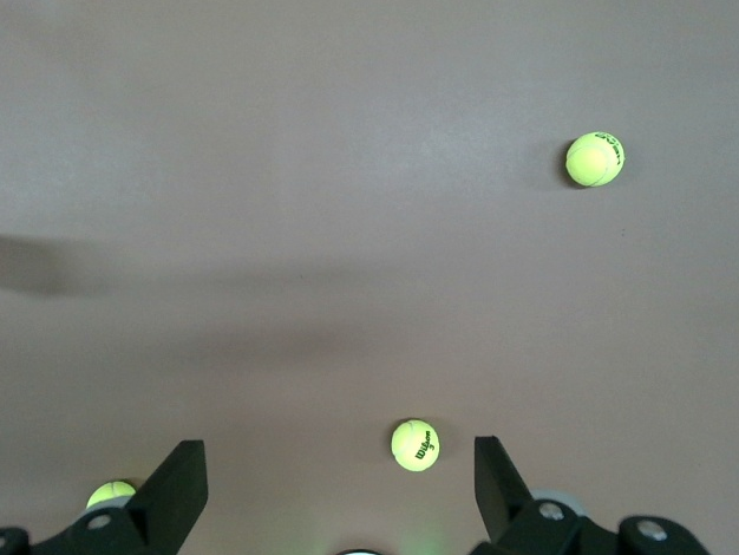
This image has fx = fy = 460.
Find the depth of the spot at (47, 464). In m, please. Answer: 0.706 metres
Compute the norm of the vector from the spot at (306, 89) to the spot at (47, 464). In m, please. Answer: 0.690 metres
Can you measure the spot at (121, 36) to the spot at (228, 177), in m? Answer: 0.221 metres
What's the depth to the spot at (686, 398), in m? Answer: 0.663 metres
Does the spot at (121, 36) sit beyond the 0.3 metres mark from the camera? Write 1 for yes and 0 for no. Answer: 1
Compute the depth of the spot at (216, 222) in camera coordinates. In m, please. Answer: 0.629 metres
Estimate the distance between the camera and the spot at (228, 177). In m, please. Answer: 0.617 metres
